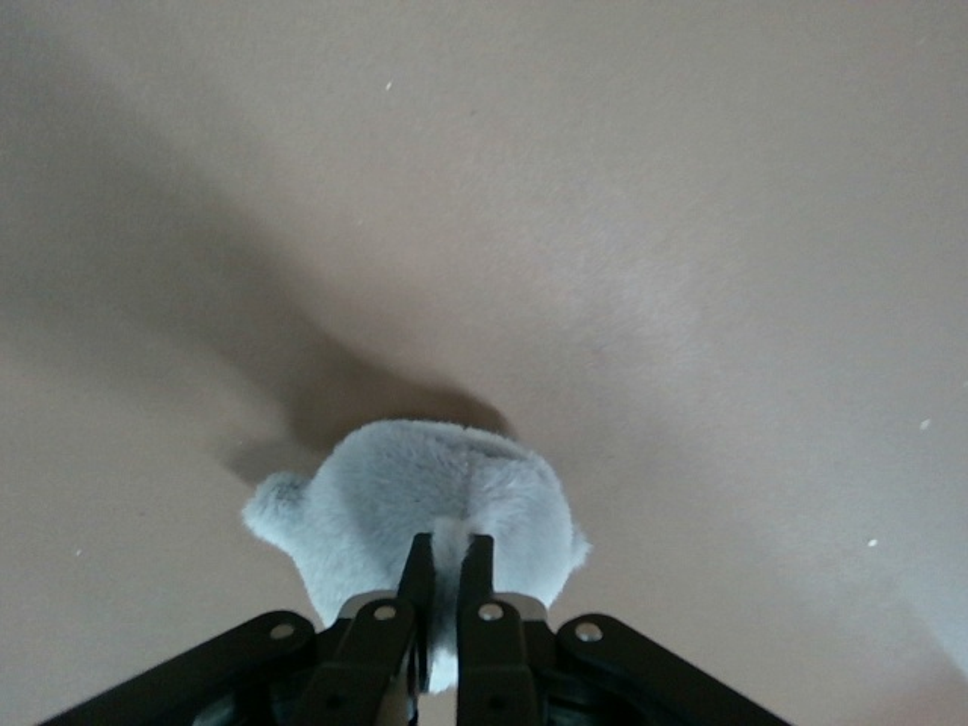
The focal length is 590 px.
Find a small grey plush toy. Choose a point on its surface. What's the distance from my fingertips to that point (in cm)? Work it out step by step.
Where the fingertips would meet: pixel (451, 591), depth ≈ 16.4 cm
Small grey plush toy: pixel (401, 480), depth ≈ 17.3 cm
Forward = object depth - fingertip depth = 17.3 - 16.4 = 0.9 cm
Right of the fingertips ≈ -1.5 cm
Down from the fingertips ≈ -3.0 cm
Straight-line distance = sqrt(forward^2 + right^2 + down^2) = sqrt(0.9^2 + (-1.5)^2 + (-3.0)^2) = 3.5 cm
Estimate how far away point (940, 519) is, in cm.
27.9
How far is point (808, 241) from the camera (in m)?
0.207
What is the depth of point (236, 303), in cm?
18.4
